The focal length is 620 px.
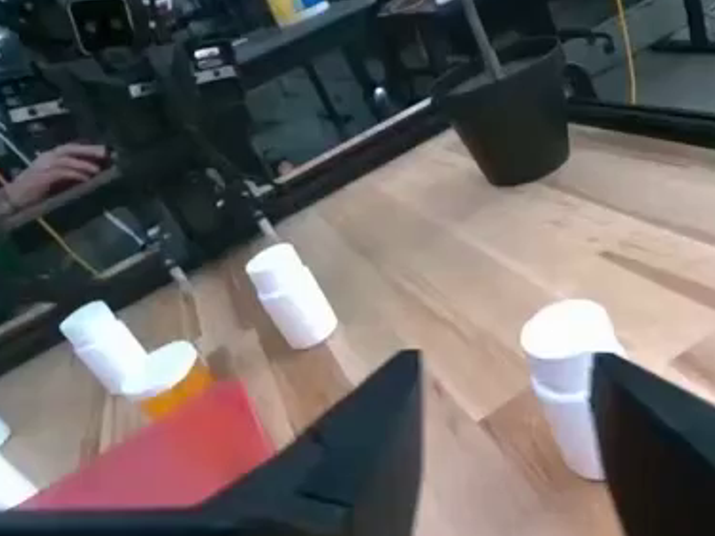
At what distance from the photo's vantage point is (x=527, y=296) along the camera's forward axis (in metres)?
0.392

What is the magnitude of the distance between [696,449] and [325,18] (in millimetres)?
1395

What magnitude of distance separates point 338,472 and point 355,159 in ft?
2.424

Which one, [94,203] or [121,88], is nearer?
[121,88]

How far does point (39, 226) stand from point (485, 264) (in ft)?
3.418

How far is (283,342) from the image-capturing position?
49.5 centimetres

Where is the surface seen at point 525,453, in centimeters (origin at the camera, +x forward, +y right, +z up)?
(28.3, 8.0, -8.8)

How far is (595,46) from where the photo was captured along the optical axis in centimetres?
364.0

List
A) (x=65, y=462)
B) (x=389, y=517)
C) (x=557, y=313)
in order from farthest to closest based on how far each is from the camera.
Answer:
(x=65, y=462), (x=557, y=313), (x=389, y=517)

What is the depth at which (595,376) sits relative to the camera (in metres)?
0.094

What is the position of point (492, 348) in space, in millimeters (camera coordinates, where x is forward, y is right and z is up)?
(362, 82, -48)

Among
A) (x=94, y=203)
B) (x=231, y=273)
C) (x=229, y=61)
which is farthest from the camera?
(x=94, y=203)

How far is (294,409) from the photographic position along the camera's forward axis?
406 mm

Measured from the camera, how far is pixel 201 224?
2.353 feet

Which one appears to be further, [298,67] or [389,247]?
[298,67]

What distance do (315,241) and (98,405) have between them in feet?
0.807

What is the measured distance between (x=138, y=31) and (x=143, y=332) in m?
0.283

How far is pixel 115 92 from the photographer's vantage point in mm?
506

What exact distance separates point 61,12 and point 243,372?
338mm

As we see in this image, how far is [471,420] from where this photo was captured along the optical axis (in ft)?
1.047

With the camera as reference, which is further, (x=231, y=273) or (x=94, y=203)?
(x=94, y=203)

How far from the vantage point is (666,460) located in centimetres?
6.8

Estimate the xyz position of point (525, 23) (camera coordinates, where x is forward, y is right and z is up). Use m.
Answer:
(3.268, 0.919, 1.334)
